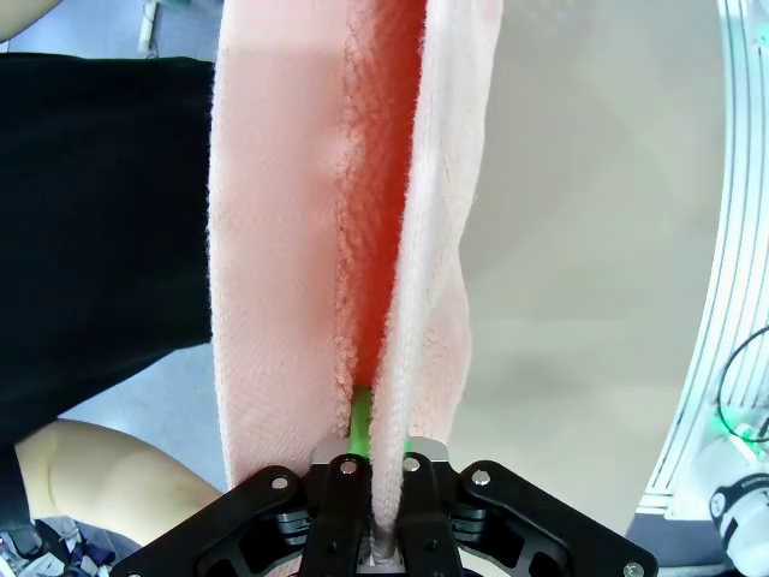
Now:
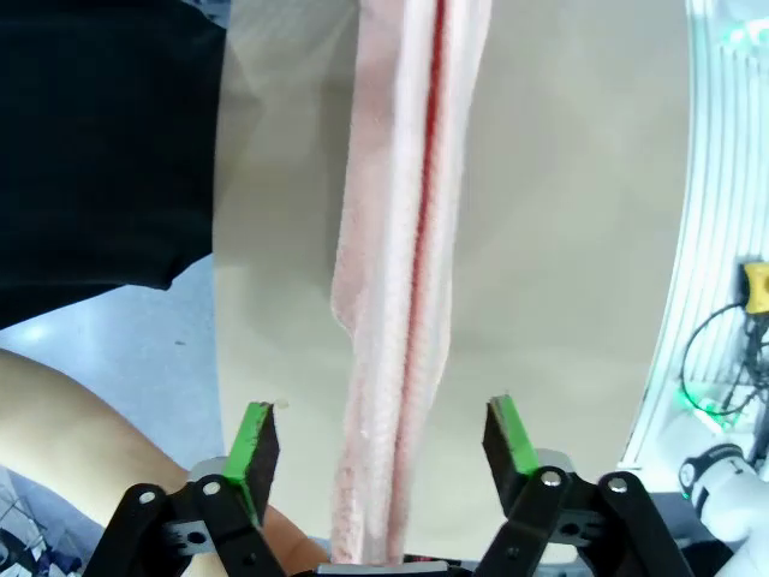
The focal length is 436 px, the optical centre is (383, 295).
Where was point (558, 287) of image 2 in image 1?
[585, 305]
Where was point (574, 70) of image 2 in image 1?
[601, 75]
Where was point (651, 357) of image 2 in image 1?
[683, 380]
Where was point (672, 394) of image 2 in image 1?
[707, 419]
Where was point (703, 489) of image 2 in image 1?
[732, 520]
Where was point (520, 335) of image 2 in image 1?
[545, 354]
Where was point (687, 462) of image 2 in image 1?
[719, 491]
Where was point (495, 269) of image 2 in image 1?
[519, 285]
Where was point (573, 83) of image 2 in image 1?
[600, 89]
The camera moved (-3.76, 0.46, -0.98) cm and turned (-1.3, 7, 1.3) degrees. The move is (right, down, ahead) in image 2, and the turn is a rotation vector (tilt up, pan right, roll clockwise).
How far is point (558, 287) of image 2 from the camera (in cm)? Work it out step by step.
Match in image 1: (585, 305)
Lens distortion: too large to triangulate
Depth ≈ 49.6 cm
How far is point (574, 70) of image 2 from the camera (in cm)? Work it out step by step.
Match in image 1: (601, 75)
Lens distortion: too large to triangulate
Depth ≈ 42.9 cm
